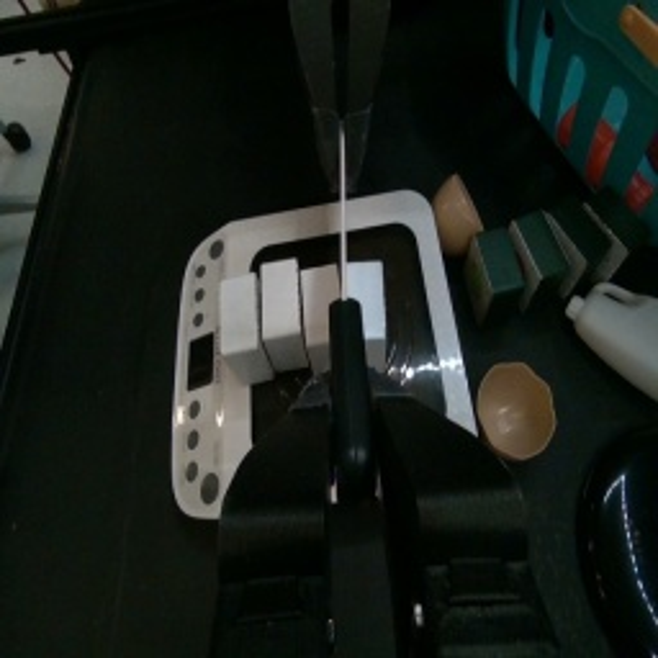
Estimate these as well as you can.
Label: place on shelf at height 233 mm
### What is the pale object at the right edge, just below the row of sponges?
A white jug-like bottle

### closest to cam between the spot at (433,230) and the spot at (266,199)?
The spot at (433,230)

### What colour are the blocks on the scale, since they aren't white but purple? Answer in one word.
White

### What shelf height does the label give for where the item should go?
The label gives a shelf height of 233 mm.

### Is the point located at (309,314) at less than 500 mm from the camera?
Yes

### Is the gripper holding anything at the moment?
Yes, it is holding a knife with a black handle.

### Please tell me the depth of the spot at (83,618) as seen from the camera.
227 mm

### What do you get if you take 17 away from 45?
Taking 17 away from 45 leaves 28.

